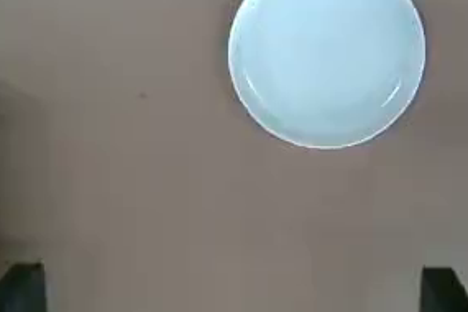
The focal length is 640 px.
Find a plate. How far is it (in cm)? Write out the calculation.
Position in the image: (327, 32)
Edge pixels: (229, 52), (424, 52)
Span in the image = 424 − 229 = 195 px
Real span ≈ 18.4 cm
Depth = focal length × real span ÷ span in the image = 640 × 18.4 ÷ 195 = 60.4 cm
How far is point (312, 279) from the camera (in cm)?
66.5
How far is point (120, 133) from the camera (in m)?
0.640
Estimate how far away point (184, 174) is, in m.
0.646
